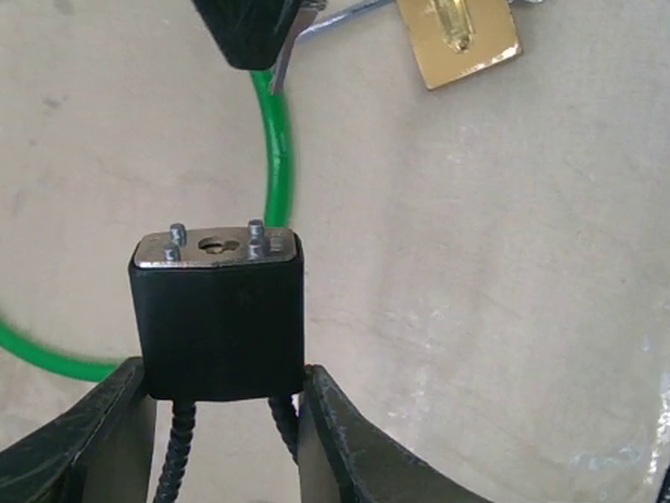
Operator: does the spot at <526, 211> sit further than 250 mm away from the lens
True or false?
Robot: true
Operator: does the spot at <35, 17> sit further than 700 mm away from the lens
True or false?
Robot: false
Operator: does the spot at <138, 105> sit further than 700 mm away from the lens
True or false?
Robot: false
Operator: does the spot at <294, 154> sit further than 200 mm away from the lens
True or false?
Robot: true
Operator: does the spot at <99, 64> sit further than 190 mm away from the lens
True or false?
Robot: true
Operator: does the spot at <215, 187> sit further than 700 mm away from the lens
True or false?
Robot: false
